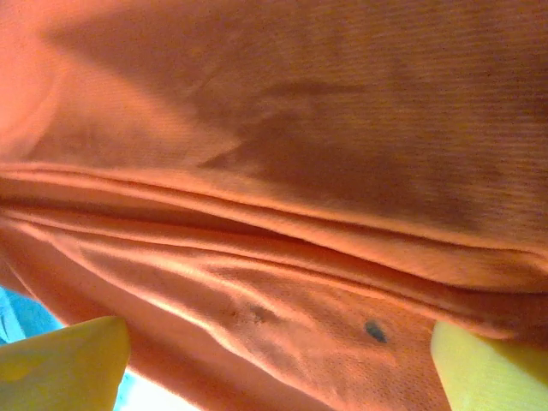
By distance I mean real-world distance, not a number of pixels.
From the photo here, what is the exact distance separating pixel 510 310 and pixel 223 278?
0.302 feet

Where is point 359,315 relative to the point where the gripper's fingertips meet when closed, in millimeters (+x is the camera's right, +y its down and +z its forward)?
(25, -1, 12)

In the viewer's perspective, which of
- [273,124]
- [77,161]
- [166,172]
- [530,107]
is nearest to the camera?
[530,107]

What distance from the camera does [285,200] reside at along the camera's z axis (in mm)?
97

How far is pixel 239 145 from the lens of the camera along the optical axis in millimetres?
101

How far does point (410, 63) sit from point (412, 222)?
1.43 inches

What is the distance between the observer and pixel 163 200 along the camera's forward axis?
13.2 cm

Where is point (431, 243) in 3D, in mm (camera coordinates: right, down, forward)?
(39, 9, 83)

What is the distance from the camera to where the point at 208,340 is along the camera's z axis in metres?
0.158

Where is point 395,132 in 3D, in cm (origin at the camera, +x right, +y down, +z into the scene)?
(2.8, -1.8, 7.9)

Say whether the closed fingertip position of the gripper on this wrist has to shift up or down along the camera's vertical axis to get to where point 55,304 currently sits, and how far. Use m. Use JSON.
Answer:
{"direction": "down", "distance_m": 0.025}

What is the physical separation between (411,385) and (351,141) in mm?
75

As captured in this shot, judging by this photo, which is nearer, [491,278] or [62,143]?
[491,278]

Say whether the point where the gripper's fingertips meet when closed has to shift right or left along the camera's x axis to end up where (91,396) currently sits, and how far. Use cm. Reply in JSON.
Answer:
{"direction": "left", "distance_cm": 4.4}

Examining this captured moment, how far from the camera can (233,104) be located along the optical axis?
100 mm

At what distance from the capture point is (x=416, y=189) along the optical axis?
0.079 m

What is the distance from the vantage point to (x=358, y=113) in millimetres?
83

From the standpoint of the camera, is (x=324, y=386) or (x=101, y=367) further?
(x=324, y=386)

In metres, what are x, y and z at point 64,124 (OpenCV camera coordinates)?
(-0.096, -0.038, 0.151)

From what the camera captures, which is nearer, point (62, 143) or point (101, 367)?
point (101, 367)

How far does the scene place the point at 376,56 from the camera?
0.076 metres

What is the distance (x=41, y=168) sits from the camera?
170mm

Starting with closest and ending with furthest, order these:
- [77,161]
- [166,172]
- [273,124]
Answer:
[273,124] → [166,172] → [77,161]

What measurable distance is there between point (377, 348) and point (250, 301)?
0.159 feet

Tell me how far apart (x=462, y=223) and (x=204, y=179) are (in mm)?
75

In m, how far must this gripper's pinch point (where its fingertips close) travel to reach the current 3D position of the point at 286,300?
0.025

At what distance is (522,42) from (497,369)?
65 mm
